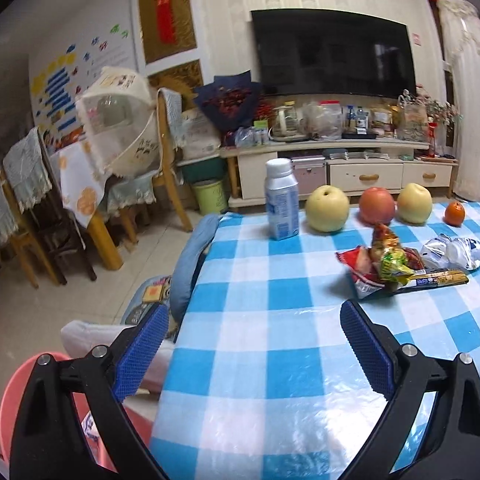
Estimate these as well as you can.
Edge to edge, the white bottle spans 55 mm.
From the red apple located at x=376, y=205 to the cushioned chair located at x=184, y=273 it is 355 mm.
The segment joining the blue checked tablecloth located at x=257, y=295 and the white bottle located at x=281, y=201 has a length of 155 mm.
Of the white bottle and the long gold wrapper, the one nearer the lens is the long gold wrapper.
